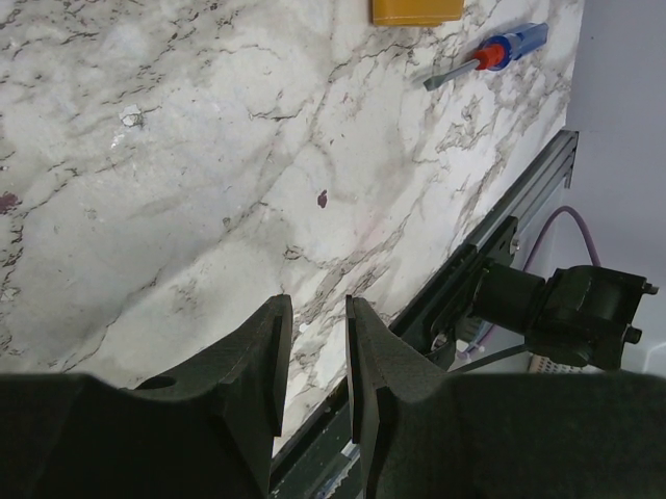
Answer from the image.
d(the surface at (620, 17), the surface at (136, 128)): 57 centimeters
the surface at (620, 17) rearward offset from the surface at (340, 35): 28 centimeters
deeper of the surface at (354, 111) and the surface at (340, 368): the surface at (340, 368)
